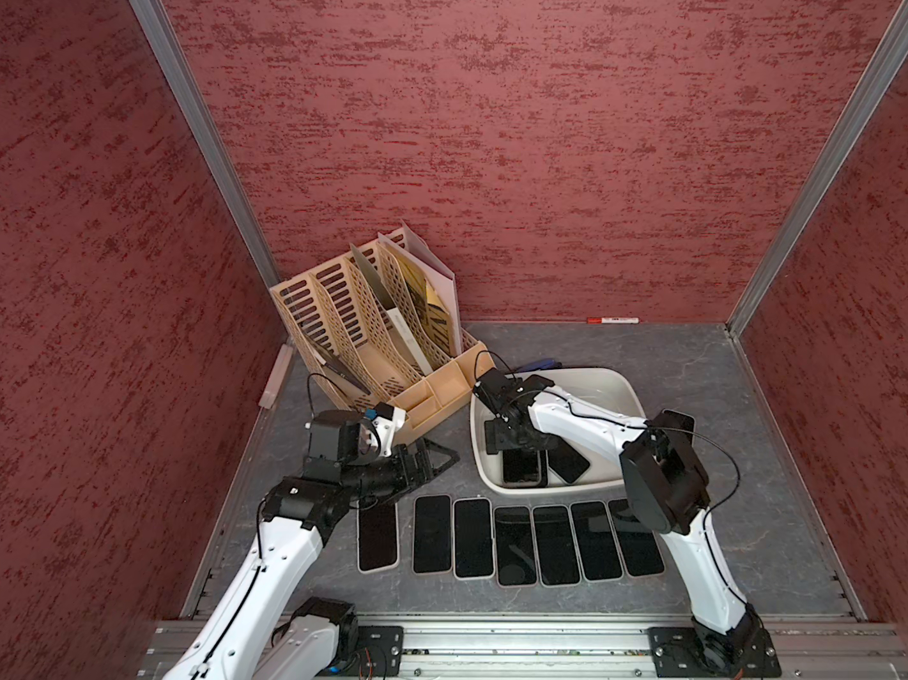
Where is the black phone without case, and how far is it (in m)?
(564, 463), 0.971 m
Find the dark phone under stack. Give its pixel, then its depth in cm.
(528, 466), 94.1 cm
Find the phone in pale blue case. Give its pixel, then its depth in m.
(555, 547), 0.855 m
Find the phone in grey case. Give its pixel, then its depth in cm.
(592, 545), 84.5 cm
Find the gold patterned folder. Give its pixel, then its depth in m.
(436, 277), 0.902 m
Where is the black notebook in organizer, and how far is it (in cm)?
(335, 361), 112.4 cm
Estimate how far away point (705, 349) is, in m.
1.19
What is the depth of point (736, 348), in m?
1.26
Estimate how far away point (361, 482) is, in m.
0.64
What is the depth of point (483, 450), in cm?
90.9
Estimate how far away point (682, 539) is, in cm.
58.6
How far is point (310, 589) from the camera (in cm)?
82.1
